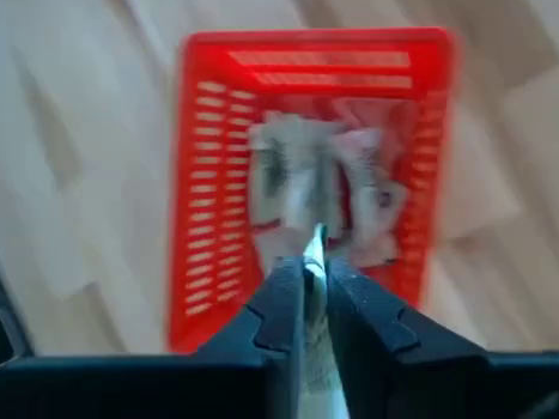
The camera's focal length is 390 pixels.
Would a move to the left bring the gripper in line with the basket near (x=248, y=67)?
yep
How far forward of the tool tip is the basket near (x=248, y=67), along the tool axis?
roughly 100 mm
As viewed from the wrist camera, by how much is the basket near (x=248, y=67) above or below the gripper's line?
up 52 mm
